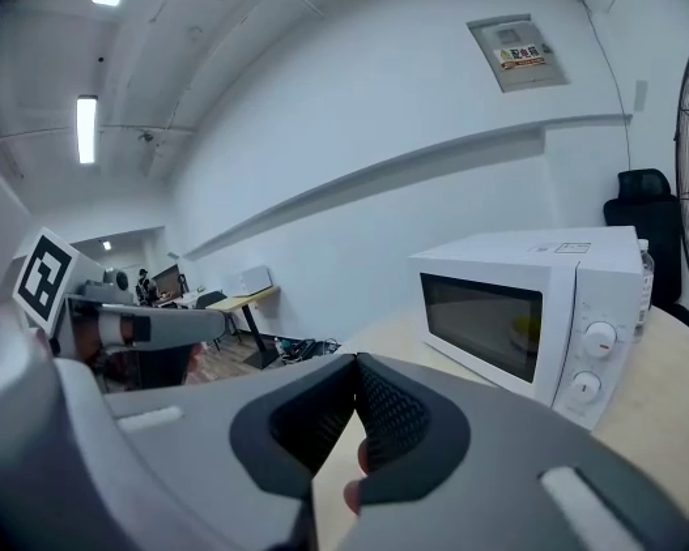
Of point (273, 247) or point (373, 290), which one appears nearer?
point (373, 290)

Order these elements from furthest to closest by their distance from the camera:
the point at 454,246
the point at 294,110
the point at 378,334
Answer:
the point at 294,110 → the point at 378,334 → the point at 454,246

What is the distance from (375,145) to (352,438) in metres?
1.322

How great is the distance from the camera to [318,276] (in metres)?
1.754

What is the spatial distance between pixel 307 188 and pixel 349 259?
62.9 cm

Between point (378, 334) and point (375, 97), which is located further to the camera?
point (375, 97)

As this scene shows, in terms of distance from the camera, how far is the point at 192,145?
215.3 cm

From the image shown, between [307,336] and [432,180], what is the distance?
1.861 metres

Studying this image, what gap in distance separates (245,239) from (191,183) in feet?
4.804

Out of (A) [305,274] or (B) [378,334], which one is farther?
(A) [305,274]

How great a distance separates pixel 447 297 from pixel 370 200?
1.103 m

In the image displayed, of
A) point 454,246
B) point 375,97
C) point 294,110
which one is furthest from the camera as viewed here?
point 294,110

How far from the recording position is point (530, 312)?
0.686 ft

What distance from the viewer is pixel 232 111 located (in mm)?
1584

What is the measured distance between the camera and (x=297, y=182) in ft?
4.640

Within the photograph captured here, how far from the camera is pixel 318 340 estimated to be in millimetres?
2023

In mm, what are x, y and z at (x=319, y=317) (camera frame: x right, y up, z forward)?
(-243, -414, 1906)

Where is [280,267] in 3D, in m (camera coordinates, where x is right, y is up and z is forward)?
(-0.657, 0.083, 1.981)

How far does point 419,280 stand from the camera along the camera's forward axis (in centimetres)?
44.8

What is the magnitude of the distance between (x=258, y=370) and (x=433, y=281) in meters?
2.043

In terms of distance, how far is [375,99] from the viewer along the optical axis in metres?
0.942

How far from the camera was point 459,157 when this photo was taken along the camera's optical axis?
939 millimetres

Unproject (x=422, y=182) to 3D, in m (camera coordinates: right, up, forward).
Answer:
(0.491, 0.586, 1.099)
